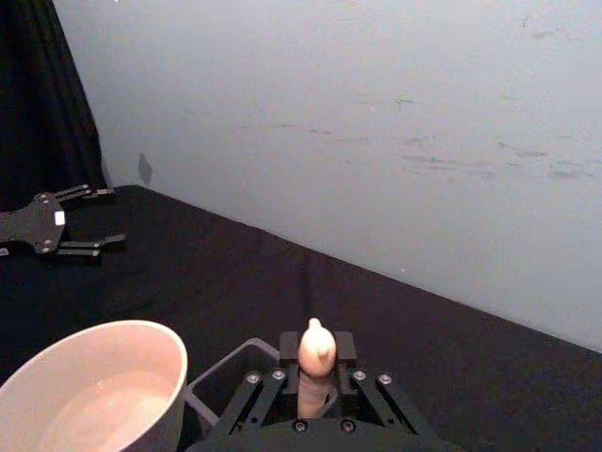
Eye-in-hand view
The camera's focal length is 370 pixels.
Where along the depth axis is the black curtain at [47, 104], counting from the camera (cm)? 85.4 centimeters
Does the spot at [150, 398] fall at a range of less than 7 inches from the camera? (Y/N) N
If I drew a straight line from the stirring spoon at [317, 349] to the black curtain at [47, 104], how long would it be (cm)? 98.1 centimeters
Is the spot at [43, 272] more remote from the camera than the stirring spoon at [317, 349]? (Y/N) Y
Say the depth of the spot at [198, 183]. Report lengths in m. 0.714 meters
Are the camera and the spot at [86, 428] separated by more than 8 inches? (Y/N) Y
